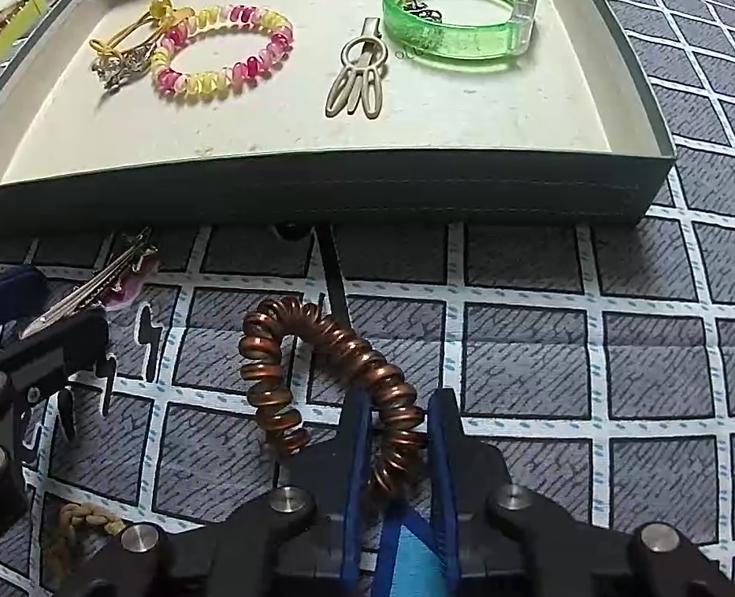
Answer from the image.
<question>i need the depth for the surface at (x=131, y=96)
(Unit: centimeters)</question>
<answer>20</answer>
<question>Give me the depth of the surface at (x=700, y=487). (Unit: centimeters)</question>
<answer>11</answer>
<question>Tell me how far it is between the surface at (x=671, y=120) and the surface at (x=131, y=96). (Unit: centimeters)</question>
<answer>25</answer>
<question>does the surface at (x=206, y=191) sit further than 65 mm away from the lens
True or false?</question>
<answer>true</answer>
